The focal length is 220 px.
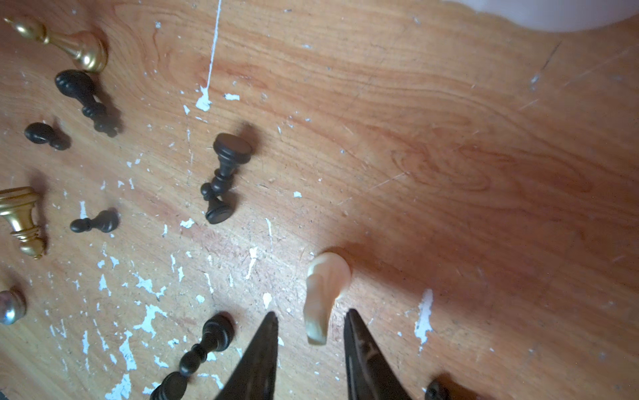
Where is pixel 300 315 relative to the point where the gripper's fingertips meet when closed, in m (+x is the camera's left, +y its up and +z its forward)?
(0.008, -0.018, 0.043)

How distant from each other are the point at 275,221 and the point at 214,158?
0.056m

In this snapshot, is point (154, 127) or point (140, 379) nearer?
point (154, 127)

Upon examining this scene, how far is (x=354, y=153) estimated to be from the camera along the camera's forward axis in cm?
12.1

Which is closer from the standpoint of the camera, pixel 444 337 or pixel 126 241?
pixel 444 337

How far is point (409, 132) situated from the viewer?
113 mm

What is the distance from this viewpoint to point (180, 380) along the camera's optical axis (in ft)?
0.528

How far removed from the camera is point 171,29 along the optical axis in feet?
0.477

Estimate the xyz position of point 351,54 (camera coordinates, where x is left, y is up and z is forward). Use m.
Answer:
(-0.021, 0.069, 0.117)

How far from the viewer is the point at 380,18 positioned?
0.369 ft

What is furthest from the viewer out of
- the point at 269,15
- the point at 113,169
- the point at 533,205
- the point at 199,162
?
the point at 113,169

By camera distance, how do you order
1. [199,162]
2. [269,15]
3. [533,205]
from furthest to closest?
[199,162] → [269,15] → [533,205]

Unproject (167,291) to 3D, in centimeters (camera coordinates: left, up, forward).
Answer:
(10.6, -6.6, 16.4)

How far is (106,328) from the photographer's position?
7.29 inches

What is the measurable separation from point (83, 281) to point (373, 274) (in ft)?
0.777

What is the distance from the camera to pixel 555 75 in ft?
0.316

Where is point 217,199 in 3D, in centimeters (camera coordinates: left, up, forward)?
(5.8, -0.3, 13.8)

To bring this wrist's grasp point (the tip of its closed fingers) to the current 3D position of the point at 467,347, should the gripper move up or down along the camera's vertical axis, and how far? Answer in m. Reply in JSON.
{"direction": "down", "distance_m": 0.022}

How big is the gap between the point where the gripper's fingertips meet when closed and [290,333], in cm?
5.7

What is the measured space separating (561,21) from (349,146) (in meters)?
0.093

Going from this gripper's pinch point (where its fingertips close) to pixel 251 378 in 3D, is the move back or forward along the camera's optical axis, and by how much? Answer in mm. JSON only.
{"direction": "back", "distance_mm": 33}

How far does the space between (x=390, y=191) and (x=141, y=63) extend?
182 millimetres

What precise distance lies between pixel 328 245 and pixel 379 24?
0.111m

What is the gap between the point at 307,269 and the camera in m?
0.134

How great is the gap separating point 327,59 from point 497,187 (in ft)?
0.340

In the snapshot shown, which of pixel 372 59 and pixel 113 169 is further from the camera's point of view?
pixel 113 169

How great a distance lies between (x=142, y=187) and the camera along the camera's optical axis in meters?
0.162
